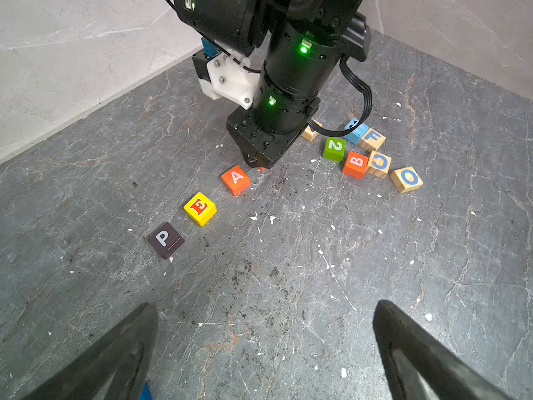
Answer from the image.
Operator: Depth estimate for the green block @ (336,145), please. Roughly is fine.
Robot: approx. 13 inches
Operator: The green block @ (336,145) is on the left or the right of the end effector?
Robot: right
